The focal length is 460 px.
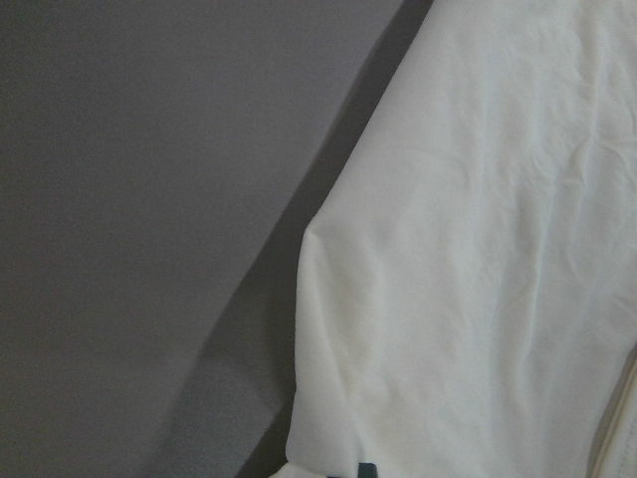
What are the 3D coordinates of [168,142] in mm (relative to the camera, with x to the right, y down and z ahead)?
(-59, -39, 183)

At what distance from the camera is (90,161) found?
0.173 m

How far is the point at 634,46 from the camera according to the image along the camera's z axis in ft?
0.860

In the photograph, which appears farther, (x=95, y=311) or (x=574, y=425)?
(x=574, y=425)

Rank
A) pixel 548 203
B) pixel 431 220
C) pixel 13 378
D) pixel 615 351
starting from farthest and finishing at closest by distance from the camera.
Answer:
pixel 615 351
pixel 548 203
pixel 431 220
pixel 13 378

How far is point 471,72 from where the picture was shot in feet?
0.720

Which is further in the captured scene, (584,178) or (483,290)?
(584,178)

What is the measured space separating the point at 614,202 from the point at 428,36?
14.2 cm

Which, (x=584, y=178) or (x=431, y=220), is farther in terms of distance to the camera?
(x=584, y=178)

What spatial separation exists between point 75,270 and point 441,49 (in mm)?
183

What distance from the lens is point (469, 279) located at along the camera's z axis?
8.48 inches

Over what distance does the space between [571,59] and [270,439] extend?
0.245m

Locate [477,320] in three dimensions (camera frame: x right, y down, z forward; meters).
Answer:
(0.074, 0.037, 0.217)

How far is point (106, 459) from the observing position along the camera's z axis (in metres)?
0.174

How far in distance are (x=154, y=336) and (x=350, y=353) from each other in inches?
3.02

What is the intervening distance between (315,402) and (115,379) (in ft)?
0.250

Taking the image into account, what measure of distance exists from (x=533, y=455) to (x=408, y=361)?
0.101m

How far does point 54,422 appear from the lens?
0.169m

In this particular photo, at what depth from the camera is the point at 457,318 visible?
0.210m

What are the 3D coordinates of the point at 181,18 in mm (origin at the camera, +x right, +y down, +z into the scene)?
(-55, -89, 185)

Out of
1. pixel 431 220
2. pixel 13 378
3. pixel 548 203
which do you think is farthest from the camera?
pixel 548 203

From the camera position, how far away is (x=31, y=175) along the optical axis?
0.547 ft

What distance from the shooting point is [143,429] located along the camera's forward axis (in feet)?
0.586
